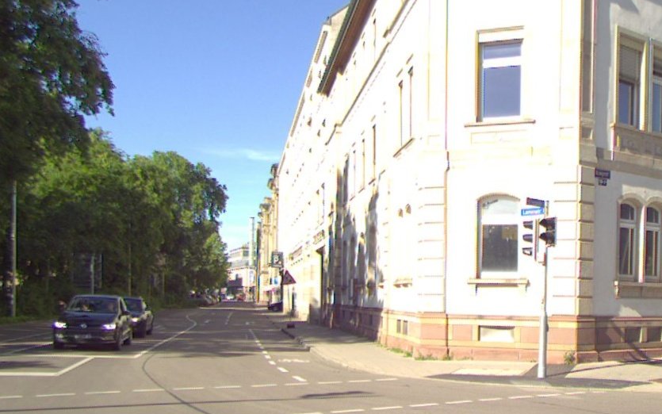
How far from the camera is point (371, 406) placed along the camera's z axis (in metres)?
10.9

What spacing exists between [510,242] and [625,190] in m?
3.07

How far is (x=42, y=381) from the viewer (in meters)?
13.6

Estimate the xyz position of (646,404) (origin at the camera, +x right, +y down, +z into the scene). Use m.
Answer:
(4.75, 2.83, 11.22)

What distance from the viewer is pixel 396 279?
22505 mm

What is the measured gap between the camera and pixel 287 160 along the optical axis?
256ft

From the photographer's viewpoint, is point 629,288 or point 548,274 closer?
point 548,274

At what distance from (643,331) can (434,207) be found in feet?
19.6

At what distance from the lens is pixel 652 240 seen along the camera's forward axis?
1983cm

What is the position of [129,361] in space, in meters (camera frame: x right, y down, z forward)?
(-4.41, 3.30, 17.75)

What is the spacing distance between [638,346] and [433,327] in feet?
16.7

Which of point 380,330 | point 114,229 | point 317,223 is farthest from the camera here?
point 114,229

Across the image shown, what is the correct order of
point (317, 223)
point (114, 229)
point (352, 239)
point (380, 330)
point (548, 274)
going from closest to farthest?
point (548, 274) < point (380, 330) < point (352, 239) < point (317, 223) < point (114, 229)

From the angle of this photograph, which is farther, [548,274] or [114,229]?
[114,229]

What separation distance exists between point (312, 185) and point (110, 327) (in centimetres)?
2843

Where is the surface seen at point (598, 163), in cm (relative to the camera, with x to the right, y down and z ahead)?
(624, -100, 1805)

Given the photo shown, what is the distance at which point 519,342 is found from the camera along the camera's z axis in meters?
17.9

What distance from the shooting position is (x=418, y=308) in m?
19.7

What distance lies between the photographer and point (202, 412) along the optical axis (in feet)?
33.1

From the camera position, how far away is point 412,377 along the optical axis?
1553 centimetres

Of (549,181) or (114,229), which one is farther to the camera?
(114,229)

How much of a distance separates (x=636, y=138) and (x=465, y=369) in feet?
23.3

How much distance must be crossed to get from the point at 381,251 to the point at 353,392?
14158mm
